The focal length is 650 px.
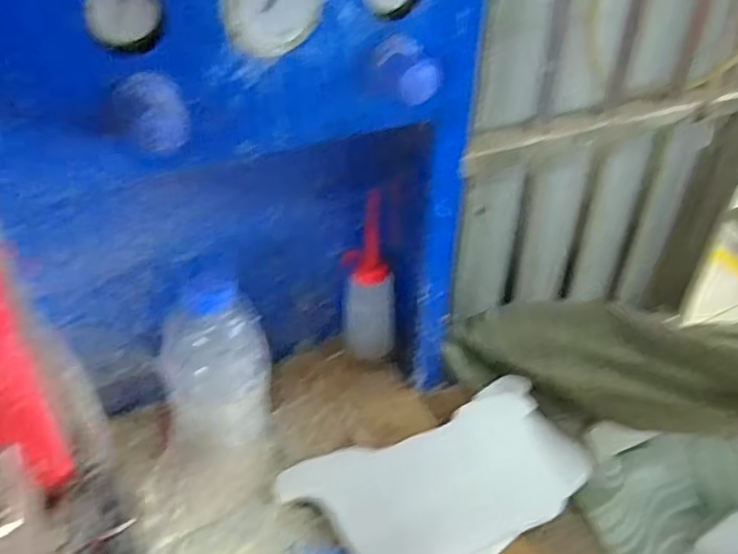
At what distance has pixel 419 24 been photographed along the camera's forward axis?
42.8 centimetres

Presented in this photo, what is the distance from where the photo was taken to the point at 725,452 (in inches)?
32.05

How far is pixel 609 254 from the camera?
922 millimetres

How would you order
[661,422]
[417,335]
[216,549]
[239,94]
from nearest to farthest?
[239,94]
[216,549]
[417,335]
[661,422]

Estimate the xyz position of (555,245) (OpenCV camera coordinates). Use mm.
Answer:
(254, -43, 884)

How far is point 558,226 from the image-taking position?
0.87 metres

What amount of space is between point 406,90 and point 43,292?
0.34 meters

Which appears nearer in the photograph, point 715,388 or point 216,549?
point 216,549

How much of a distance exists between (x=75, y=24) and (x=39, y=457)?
0.23m

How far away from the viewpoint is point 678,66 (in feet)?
2.51

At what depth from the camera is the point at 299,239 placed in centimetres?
60.7

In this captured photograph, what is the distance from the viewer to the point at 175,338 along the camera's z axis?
537 mm

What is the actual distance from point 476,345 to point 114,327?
389mm

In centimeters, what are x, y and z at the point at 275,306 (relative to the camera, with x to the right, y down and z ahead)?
(-9.3, 2.9, 64.2)

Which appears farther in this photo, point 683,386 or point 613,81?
point 613,81

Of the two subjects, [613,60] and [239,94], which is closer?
[239,94]

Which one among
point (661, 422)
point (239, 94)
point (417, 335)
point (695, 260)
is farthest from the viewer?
point (695, 260)

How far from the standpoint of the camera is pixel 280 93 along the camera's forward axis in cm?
41.1

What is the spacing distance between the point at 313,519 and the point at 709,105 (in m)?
0.66

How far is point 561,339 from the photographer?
721 millimetres

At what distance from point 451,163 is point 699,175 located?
564 millimetres

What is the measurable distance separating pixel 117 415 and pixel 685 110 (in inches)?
28.97

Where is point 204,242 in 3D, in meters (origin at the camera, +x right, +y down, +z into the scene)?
(-0.145, -0.030, 0.571)
